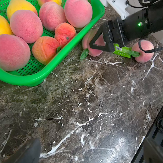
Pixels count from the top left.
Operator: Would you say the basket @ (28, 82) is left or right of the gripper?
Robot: left
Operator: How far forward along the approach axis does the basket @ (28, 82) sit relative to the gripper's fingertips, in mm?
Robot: 120 mm
